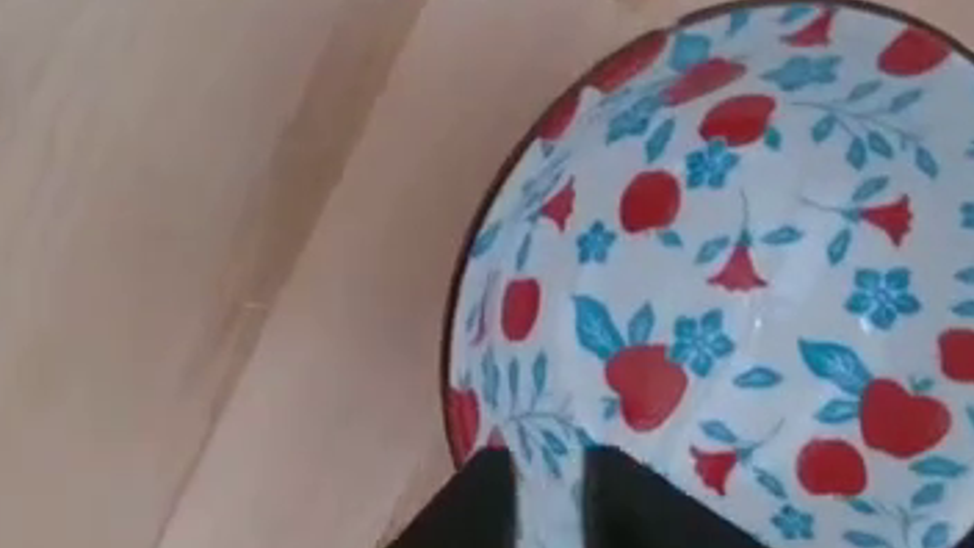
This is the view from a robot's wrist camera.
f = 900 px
Question: teleop check: sideways distance from claw to the red-flowered mini bowl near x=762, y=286, in inches?
Answer: Right: 2.2 in

Question: tcp to the red-flowered mini bowl along the approach axis, how far
Give it in inches.
Answer: ~3.9 in

